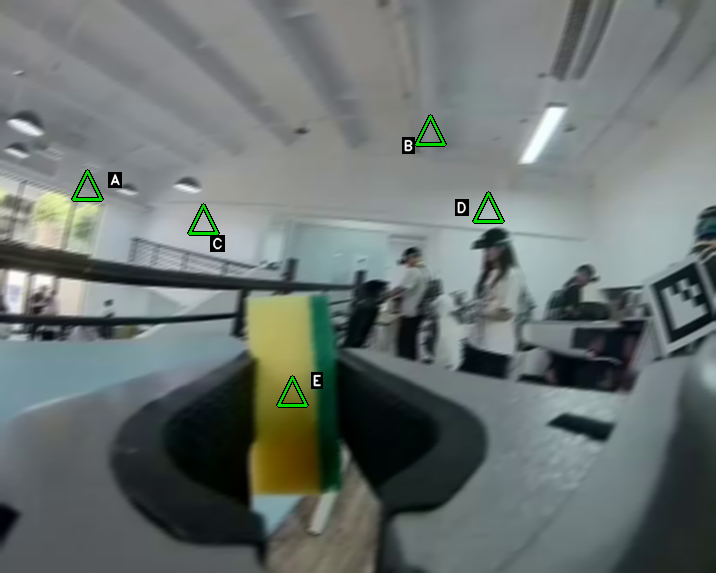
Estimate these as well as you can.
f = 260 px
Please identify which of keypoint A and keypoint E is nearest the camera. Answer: keypoint E
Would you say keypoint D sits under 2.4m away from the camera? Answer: nope
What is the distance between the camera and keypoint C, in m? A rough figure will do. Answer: 5.3
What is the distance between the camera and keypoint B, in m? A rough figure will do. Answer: 3.6
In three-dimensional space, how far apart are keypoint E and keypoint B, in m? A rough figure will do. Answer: 4.4
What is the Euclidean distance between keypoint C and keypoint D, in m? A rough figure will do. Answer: 6.0
